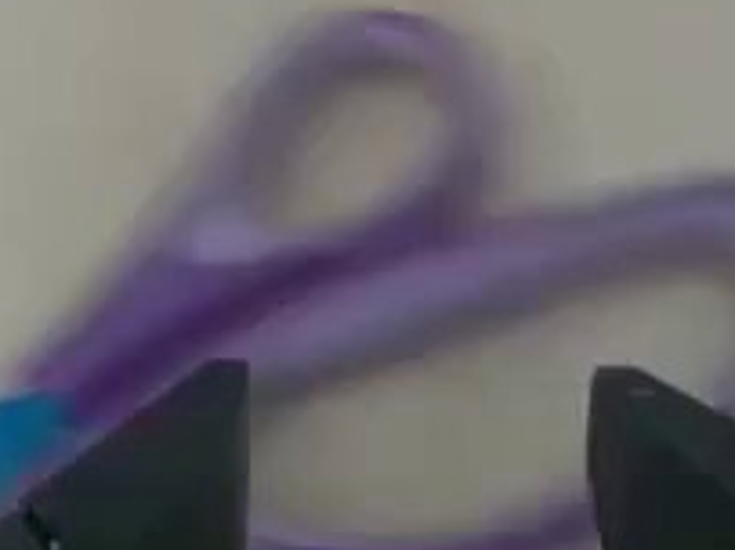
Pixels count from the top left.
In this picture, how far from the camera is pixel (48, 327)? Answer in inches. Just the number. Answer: 6.6
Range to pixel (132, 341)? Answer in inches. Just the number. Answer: 6.1
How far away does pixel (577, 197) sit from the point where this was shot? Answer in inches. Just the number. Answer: 6.0
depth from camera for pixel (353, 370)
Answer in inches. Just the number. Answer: 6.0
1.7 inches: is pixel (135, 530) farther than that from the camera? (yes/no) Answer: Yes.
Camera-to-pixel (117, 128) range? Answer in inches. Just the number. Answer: 6.8
